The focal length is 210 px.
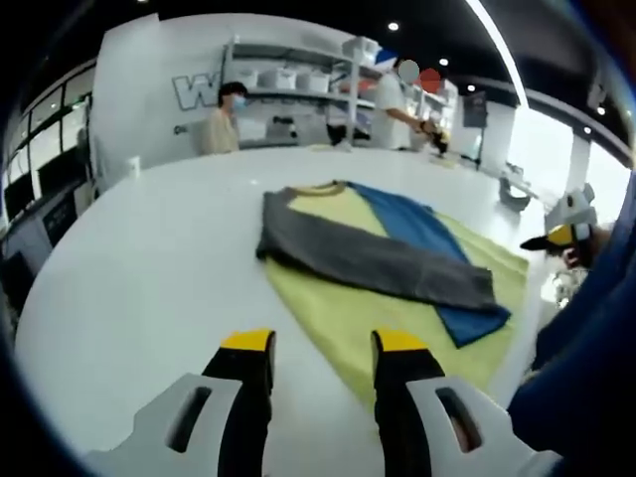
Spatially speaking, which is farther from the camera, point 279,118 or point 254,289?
point 279,118

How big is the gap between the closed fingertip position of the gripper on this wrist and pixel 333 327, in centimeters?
4.1

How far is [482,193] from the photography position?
673 mm

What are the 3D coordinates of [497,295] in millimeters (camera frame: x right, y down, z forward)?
(216, 71, 188)

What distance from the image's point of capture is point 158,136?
5.574ft

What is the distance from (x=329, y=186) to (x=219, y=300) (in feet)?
1.164

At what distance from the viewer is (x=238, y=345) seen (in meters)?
0.085

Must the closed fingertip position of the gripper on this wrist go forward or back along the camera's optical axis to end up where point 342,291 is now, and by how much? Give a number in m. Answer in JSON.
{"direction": "forward", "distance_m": 0.070}

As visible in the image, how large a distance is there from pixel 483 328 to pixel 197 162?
100.4 cm

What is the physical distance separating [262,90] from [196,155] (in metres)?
1.037

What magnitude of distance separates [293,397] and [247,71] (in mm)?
2382

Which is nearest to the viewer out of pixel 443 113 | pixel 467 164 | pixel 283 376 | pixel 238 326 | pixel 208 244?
pixel 283 376

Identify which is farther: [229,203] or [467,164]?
[467,164]

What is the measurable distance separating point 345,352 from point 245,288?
0.363ft

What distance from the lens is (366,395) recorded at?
111mm

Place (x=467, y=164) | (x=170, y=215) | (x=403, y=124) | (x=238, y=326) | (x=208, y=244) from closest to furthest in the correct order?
1. (x=238, y=326)
2. (x=208, y=244)
3. (x=170, y=215)
4. (x=403, y=124)
5. (x=467, y=164)

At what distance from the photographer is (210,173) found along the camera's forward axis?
1.858 ft

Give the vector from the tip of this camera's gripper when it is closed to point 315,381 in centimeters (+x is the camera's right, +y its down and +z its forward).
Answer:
(-0.3, 4.7, -0.4)

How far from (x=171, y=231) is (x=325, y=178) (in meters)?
0.395

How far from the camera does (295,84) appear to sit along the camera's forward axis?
6.636 feet

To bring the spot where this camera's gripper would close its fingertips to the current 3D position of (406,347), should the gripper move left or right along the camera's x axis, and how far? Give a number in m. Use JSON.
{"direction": "right", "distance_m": 0.040}

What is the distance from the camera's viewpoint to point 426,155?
161.8 cm

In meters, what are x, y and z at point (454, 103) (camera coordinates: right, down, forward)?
(3.230, -3.309, 3.656)

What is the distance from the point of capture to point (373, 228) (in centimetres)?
31.0

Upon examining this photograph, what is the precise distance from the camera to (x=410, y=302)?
18.5 centimetres

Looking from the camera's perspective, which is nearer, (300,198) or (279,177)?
(300,198)

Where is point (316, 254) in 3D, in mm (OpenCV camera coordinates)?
(-7, 17, 225)
